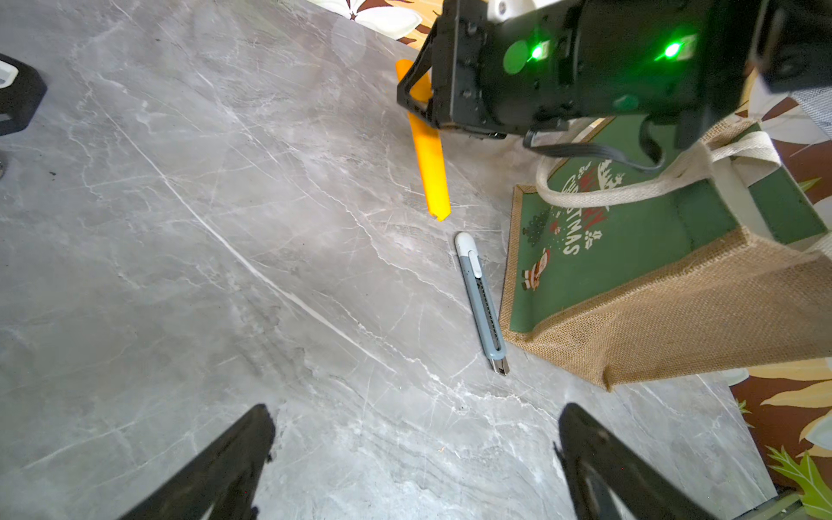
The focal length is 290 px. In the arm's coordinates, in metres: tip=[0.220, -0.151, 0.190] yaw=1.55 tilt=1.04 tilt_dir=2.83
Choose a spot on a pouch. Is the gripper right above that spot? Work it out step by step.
Pouch: pixel (608, 270)
Where the gripper would land: (317, 425)
Offset right in the image ≈ 0.210 m
Offset up in the image ≈ 0.113 m
Image right, in the arm's axes = (cos(yaw), sin(yaw)) = (cos(1.55), sin(1.55)) = (0.021, 1.000)
Image up, in the arm's axes = (-sin(yaw), cos(yaw)) = (-1.000, 0.021)
Move = offset right * image right + offset up * image up = 0.210 * (0.021, 1.000) + 0.113 * (-1.000, 0.021) = (-0.109, 0.212) m
New position = tip + move = (0.220, -0.151) + (-0.109, 0.212) = (0.111, 0.061) m
Length of the move = sqrt((-0.109)^2 + 0.212^2) = 0.238 m
Lined up (within 0.02 m)? 0.238 >= 0.02, so no
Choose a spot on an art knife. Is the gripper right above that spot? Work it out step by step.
Art knife: pixel (430, 166)
Where the gripper would land: (317, 425)
Offset right in the image ≈ 0.042 m
Offset up in the image ≈ 0.175 m
Image right, in the arm's axes = (cos(yaw), sin(yaw)) = (cos(1.55), sin(1.55)) = (0.021, 1.000)
Image up, in the arm's axes = (-sin(yaw), cos(yaw)) = (-1.000, 0.021)
Move = offset right * image right + offset up * image up = 0.042 * (0.021, 1.000) + 0.175 * (-1.000, 0.021) = (-0.174, 0.046) m
New position = tip + move = (0.220, -0.151) + (-0.174, 0.046) = (0.046, -0.105) m
Length of the move = sqrt((-0.174)^2 + 0.046^2) = 0.180 m
Lined up (within 0.02 m)? 0.180 >= 0.02, so no
